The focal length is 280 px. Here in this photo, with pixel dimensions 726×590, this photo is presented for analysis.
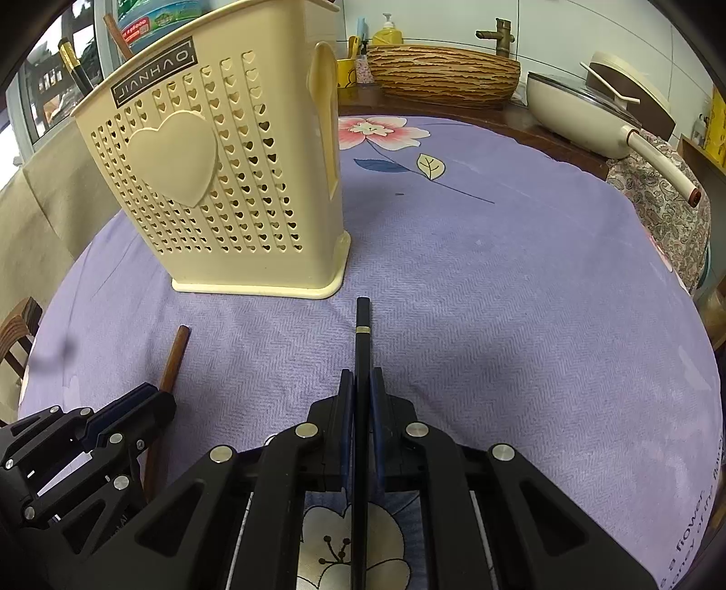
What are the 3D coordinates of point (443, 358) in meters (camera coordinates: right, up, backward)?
(0.040, -0.026, -0.132)

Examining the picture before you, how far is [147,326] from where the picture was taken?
155 millimetres

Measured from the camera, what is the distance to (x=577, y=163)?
14.18 inches

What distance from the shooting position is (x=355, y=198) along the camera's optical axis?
22.2 cm

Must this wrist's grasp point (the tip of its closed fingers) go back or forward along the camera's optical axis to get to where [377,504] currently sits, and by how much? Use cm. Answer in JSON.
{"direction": "back", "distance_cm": 3.6}

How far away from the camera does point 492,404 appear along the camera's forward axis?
0.114 m

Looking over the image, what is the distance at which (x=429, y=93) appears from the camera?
1.453 feet

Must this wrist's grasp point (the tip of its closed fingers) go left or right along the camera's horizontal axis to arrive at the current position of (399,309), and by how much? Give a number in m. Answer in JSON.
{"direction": "right", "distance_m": 0.019}

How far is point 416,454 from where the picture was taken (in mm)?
71

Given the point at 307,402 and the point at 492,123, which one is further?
the point at 492,123

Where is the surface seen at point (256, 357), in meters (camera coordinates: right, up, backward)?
(-0.056, -0.027, -0.139)

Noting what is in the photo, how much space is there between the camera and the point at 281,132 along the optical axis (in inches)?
3.27

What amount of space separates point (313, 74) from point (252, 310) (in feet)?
0.427

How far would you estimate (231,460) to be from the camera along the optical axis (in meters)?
0.062

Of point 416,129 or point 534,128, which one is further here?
point 534,128

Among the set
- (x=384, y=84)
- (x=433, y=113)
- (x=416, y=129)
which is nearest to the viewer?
(x=416, y=129)

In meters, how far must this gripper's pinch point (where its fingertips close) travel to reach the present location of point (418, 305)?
0.052

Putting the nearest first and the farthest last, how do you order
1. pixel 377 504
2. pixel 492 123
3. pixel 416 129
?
pixel 377 504, pixel 416 129, pixel 492 123

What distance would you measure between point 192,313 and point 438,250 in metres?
0.168

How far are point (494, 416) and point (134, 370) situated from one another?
213 mm

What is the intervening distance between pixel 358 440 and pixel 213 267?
128mm

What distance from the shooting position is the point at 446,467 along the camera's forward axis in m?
0.061

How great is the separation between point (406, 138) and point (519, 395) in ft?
1.065

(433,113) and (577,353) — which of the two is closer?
(577,353)

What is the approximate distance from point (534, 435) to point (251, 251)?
0.169 metres

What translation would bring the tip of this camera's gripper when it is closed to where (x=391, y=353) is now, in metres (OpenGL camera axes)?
(0.013, 0.013, -0.007)

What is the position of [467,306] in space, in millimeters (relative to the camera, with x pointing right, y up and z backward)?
(59, 0, -149)
